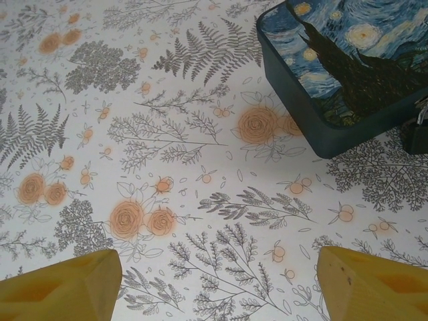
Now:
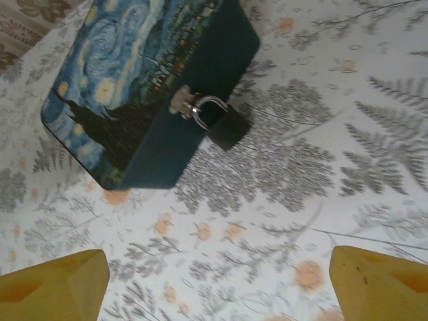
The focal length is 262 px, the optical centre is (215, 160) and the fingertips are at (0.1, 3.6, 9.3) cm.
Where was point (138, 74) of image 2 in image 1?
[416, 40]
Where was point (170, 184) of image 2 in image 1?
[326, 156]
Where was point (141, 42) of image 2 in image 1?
out of view
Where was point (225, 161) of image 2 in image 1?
[400, 162]
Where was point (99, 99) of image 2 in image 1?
[351, 40]
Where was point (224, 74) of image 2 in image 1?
out of view
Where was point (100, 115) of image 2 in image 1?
[348, 54]
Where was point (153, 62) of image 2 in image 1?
out of view
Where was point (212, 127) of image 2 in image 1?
[423, 127]
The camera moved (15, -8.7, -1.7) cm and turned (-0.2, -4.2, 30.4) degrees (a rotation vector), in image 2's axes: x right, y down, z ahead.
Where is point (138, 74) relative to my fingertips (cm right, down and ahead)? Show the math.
In image 1: (416, 40)
Lens distortion: small
Corrected for the turn = (416, 40) rotated by (0.2, 4.2, -30.4) degrees = (352, -62)
Disparity in x = 352 − 138 = 214 px
Pixels from centre = 352 − 215 = 137 px
Depth = (focal length × move right − pixels from centre × move ahead) / disparity = (262 × 15 − 137 × (-1.7)) / 214 = (3930 − (-232.9)) / 214 = 4162.9 / 214 = 19.5 cm
Right of the camera = (x − centre x) × depth / focal length = (138 − 215) × 19.5 / 262 = -5.7 cm
Down from the camera = (y − centre y) × depth / focal length = (74 − 160) × 19.5 / 262 = -6.4 cm
Offset = (right, down, depth) − fingertips = (-5.7, -6.4, 19.5) − (0.1, 3.6, 9.3) = (-5.8, -10.0, 10.2) cm
Would closing now pinch that exact spot? no
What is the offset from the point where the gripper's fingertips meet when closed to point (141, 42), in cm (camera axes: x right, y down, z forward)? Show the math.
In image 1: out of view, so can't triangulate
Estimated depth ≈ 19.5 cm
Right of the camera = (x − centre x) × depth / focal length = (141 − 215) × 19.5 / 262 = -5.5 cm
Down from the camera = (y − centre y) × depth / focal length = (42 − 160) × 19.5 / 262 = -8.8 cm
Offset = (right, down, depth) − fingertips = (-5.5, -8.8, 19.5) − (0.1, 3.6, 9.3) = (-5.6, -12.4, 10.2) cm
Would closing now pinch that exact spot? no
